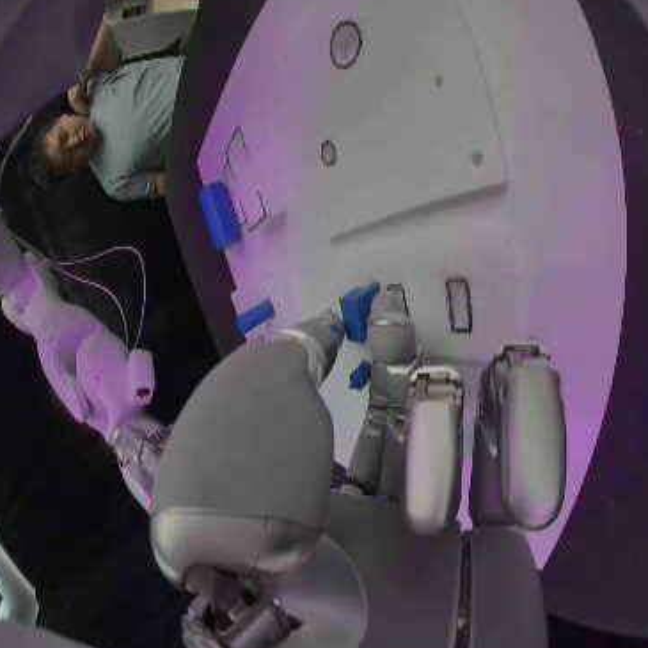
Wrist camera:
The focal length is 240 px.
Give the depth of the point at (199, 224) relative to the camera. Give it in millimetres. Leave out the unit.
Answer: 387
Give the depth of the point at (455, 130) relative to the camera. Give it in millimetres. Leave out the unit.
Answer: 80
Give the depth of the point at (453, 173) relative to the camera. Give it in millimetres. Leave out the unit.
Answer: 88
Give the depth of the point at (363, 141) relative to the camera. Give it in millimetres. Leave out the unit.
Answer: 113
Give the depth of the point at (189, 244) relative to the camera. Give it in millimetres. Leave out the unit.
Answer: 489
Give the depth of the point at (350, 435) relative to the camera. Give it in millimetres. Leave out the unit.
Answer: 250
